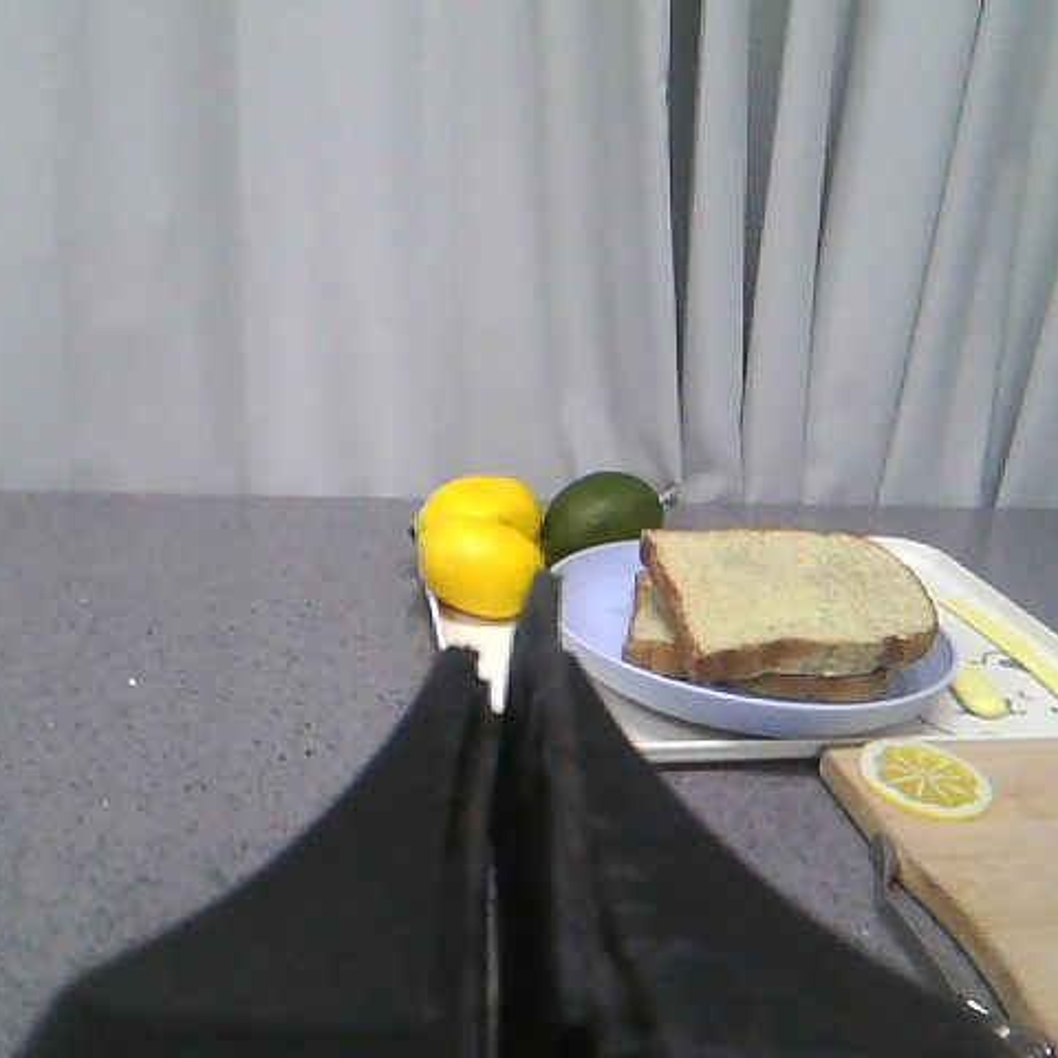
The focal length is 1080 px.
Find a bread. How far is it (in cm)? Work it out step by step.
Pixel: (759, 596)
Edge pixels: (663, 606), (930, 599)
Size in the image = sqrt((930 - 663)^2 + (606 - 599)^2) = 267 px
Real size: about 14.0 cm
Distance = focal length * real size / size in the image = 1080 * 14.0 / 267 = 56.6 cm
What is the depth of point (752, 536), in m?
0.61
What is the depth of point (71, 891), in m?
0.40
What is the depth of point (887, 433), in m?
0.89
